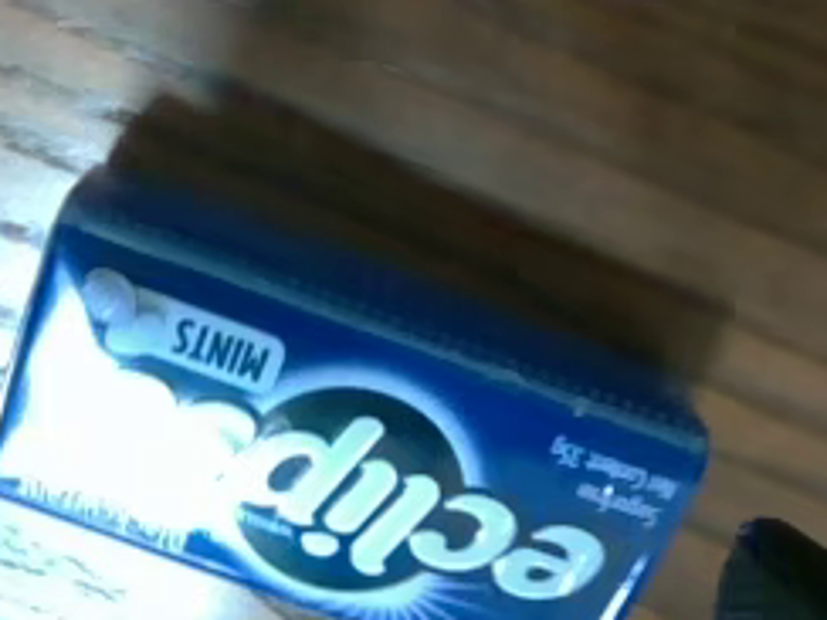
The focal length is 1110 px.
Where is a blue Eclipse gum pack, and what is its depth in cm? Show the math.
Position in the image: (289, 418)
Edge pixels: (24, 318), (664, 553)
Size in the image = √((664 − 24)² + (553 − 318)²) = 682 px
Real size ≈ 7.7 cm
Distance = focal length × real size ÷ size in the image = 1110 × 7.7 ÷ 682 = 12.5 cm
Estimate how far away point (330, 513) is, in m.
0.125
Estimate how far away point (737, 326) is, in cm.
13.9
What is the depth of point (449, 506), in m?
0.124
